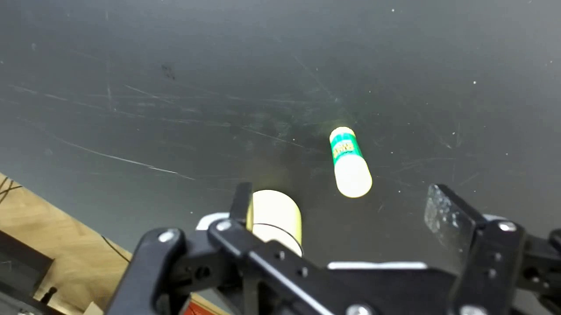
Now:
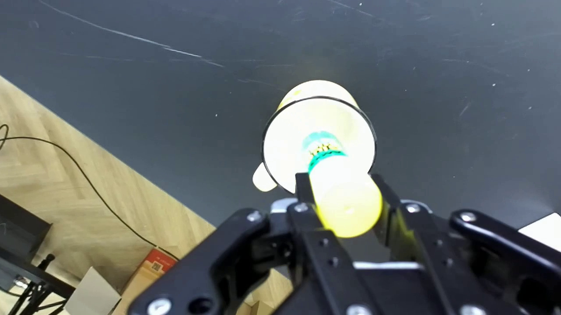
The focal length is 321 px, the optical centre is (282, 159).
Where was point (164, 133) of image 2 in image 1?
[151, 225]
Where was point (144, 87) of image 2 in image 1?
[135, 193]
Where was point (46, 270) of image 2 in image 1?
[49, 303]
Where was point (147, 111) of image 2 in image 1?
[137, 210]
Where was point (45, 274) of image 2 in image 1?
[46, 307]
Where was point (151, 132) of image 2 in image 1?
[141, 225]
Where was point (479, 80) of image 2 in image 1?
[388, 189]
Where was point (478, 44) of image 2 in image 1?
[384, 165]
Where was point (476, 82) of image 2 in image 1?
[386, 189]
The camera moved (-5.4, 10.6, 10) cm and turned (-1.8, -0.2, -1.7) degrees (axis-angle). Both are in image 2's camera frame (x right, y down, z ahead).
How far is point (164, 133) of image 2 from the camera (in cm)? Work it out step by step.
In image 1: (151, 225)
Lens distortion: small
With the camera's turn undone = (151, 225) rotated by (1.8, 0.2, 1.7) degrees = (151, 211)
Disparity in y = 211 − 133 = 78 px
Pixels from centre = 211 − 159 = 52 px
Depth = (focal length × move down − pixels from centre × move ahead) ÷ disparity = (321 × 10.6 − 52 × 10) ÷ 78 = (3402.6 − 520) ÷ 78 = 2882.6 ÷ 78 = 37.0 cm
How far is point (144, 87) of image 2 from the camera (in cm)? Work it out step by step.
In image 1: (135, 193)
Lens distortion: small
With the camera's turn undone = (135, 193) rotated by (1.8, 0.2, 1.7) degrees = (136, 178)
Disparity in y = 178 − 87 = 91 px
Pixels from centre = 178 − 159 = 19 px
Depth = (focal length × move down − pixels from centre × move ahead) ÷ disparity = (321 × 10.6 − 19 × 10) ÷ 91 = (3402.6 − 190) ÷ 91 = 3212.6 ÷ 91 = 35.3 cm
